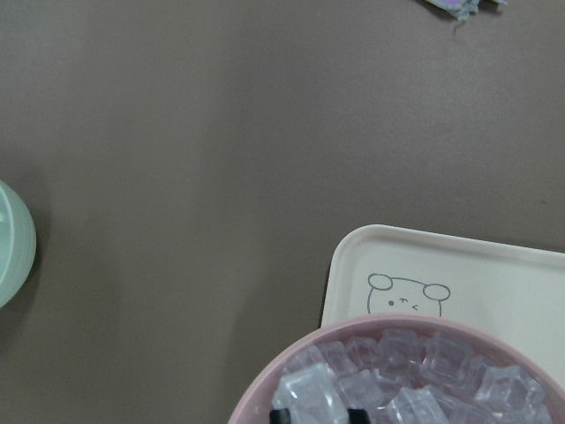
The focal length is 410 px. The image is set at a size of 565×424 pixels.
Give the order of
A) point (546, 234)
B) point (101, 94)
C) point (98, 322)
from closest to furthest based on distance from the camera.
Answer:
point (546, 234) → point (98, 322) → point (101, 94)

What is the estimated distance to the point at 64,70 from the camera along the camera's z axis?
394mm

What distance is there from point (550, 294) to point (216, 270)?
0.25m

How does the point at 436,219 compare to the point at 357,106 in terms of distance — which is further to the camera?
the point at 357,106

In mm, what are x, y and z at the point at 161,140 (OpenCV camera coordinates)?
(-109, -63, 365)

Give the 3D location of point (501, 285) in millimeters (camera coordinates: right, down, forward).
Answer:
(159, 55, 298)

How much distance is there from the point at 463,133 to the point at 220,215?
0.684 ft

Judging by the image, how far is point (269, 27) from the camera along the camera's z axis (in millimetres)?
370

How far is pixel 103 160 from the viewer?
1.212ft

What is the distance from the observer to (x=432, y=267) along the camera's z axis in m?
0.31

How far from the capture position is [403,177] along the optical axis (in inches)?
12.85

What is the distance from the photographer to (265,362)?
0.31 meters

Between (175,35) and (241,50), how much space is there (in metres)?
0.07

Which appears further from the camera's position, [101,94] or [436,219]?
[101,94]

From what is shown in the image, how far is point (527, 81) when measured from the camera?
0.33m

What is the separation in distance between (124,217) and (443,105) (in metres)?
0.28

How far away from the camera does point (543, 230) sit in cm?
30.3

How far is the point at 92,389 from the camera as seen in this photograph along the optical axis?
0.33 metres

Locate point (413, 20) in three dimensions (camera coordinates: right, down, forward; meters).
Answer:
(0.112, -0.163, 0.350)

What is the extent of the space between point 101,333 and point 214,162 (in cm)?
17.0

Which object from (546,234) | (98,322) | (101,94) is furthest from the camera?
(101,94)

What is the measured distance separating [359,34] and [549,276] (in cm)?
24.5
